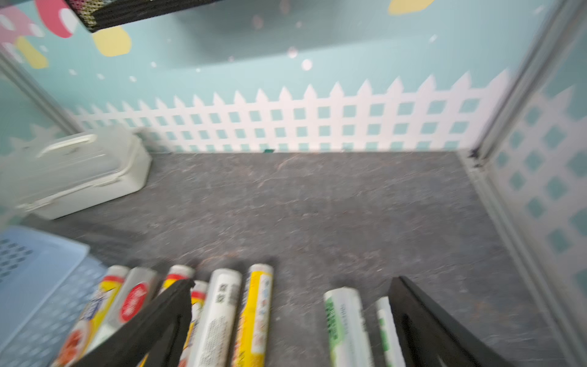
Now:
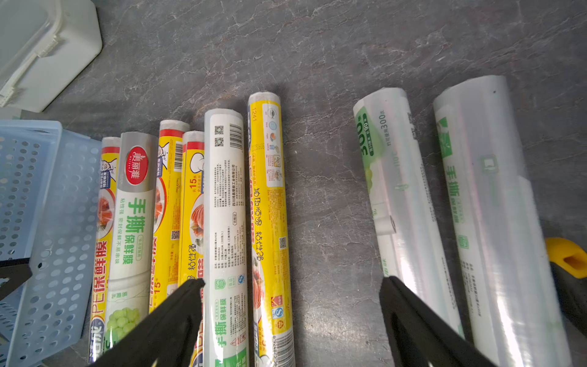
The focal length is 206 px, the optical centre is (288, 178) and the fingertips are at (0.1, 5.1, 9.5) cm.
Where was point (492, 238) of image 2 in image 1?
out of view
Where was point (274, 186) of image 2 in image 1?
[256, 352]
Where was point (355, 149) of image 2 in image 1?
[324, 327]
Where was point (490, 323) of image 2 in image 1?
out of view
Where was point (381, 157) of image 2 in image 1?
[342, 342]
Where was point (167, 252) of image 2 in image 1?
out of view
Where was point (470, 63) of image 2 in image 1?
[396, 278]
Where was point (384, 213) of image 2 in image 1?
out of view
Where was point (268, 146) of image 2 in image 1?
[259, 311]
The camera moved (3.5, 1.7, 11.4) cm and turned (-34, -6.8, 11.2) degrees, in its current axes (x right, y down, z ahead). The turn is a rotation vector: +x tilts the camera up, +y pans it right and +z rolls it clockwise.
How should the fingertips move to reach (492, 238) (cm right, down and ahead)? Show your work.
Same point in image 1: out of view, so can't triangulate
Depth by eye: about 15.0 cm
Right of the camera: about 14.9 cm
Down from the camera: about 4.1 cm
From the fingertips = (right, down, depth) - fingertips = (14.9, 4.1, 15.0) - (0.1, 5.1, 9.5) = (14.8, -1.0, 5.5) cm
Between the fingers? no
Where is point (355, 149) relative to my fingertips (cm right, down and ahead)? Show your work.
Same point in image 1: (324, 327)
Lens distortion: small, but non-square pixels can throw off triangulation
Depth by eye: about 23.1 cm
Right of the camera: about 7.4 cm
Down from the camera: about -3.1 cm
From the fingertips = (right, down, depth) - fingertips = (7.4, -3.1, 23.1) - (0.1, 5.1, 9.5) = (7.3, -8.2, 13.6) cm
Between the fingers? no
